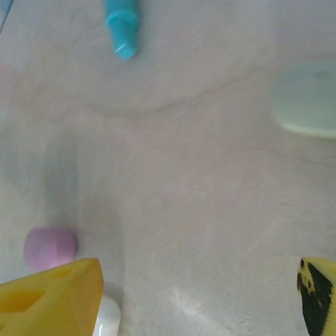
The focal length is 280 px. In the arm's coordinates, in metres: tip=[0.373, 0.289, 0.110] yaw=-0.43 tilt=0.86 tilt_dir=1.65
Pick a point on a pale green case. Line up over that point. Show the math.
Pale green case: at (326, 98)
Going straight down, the gripper lands at: (274, 258)
Gap right in the image ≈ 0.044 m
Gap up in the image ≈ 0.084 m
Image right, in the arm's axes = (cos(yaw), sin(yaw)) = (cos(-0.43), sin(-0.43)) = (0.909, -0.417)
Image up, in the arm's axes = (-sin(yaw), cos(yaw)) = (0.417, 0.909)
Move = gap right × image right + gap up × image up = 0.044 × (0.909, -0.417) + 0.084 × (0.417, 0.909) = (0.075, 0.058) m
Goal = tip + move = (0.373, 0.289) + (0.075, 0.058) = (0.448, 0.347) m
Distance to move = √(0.075² + 0.058²) = 0.095 m
Lined up to begin with (within 0.02 m)? 0.095 ≥ 0.02, so no
